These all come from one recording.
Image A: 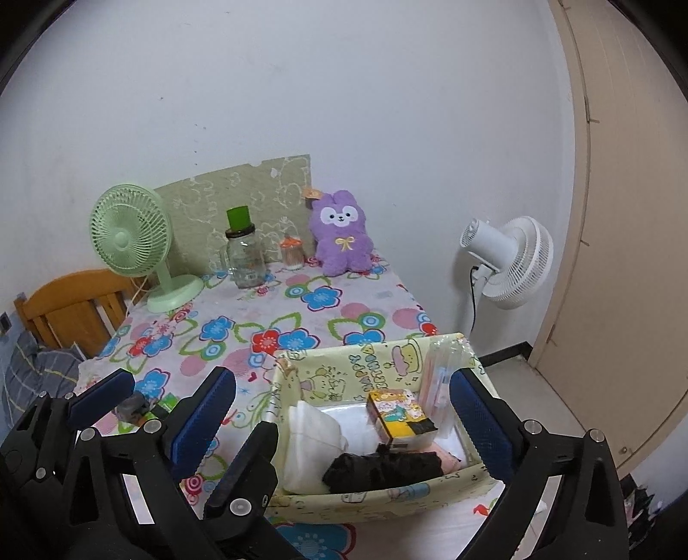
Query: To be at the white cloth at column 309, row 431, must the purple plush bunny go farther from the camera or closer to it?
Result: closer
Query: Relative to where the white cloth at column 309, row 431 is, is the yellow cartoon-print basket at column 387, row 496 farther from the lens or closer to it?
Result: closer
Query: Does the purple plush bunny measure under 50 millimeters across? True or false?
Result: false
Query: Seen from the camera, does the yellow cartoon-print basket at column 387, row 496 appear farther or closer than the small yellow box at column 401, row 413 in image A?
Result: closer
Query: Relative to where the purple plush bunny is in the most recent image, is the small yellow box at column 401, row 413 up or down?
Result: down
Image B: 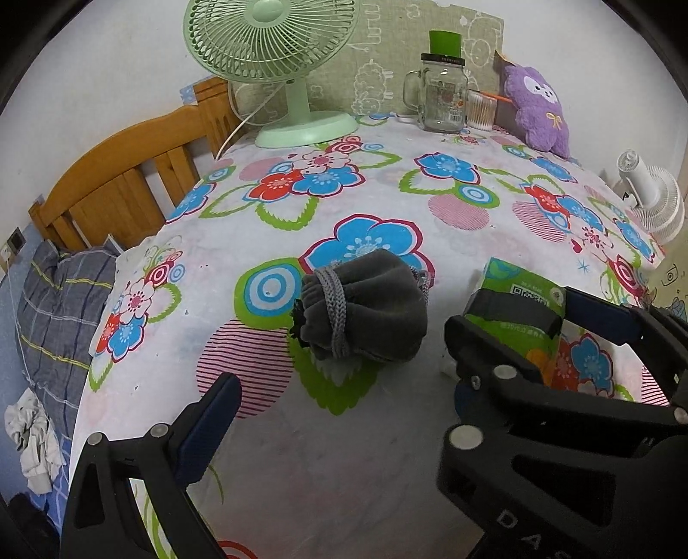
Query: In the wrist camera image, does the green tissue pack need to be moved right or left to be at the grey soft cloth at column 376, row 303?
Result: left
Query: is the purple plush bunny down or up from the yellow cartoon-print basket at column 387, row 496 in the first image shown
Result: up
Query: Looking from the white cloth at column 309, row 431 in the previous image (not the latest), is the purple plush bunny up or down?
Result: up
